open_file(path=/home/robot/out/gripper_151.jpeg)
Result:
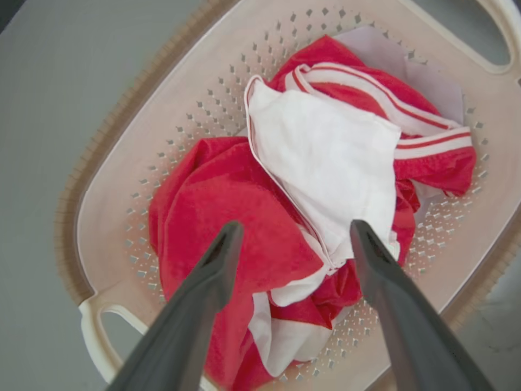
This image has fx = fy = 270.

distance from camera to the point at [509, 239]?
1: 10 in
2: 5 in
2

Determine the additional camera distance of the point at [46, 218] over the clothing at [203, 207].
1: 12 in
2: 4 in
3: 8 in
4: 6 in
4

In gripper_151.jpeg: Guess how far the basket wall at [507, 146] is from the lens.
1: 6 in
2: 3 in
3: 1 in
1

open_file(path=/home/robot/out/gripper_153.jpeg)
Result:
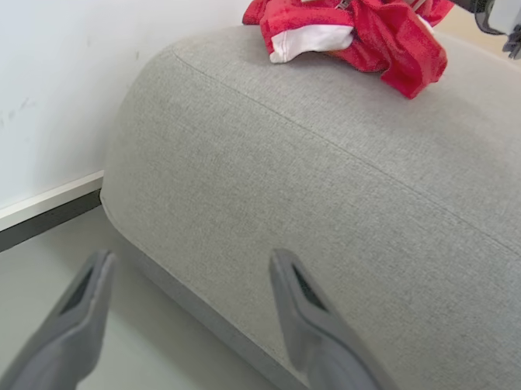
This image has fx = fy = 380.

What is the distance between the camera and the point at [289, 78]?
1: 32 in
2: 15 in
2

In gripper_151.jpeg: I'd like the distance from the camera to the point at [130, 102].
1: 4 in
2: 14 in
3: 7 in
3

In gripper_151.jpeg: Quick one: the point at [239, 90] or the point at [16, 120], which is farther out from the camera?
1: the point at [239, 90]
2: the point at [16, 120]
2

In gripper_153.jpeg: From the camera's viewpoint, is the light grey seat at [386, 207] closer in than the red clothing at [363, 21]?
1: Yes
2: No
1

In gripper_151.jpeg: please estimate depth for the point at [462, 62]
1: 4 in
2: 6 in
2

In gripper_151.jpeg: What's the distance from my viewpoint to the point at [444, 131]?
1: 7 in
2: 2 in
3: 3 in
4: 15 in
1

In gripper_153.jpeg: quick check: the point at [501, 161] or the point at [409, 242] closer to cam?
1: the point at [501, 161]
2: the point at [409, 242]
2

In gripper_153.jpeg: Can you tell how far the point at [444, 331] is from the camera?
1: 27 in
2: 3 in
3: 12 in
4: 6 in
3

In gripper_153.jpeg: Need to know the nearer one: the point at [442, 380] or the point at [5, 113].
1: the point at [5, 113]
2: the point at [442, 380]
2

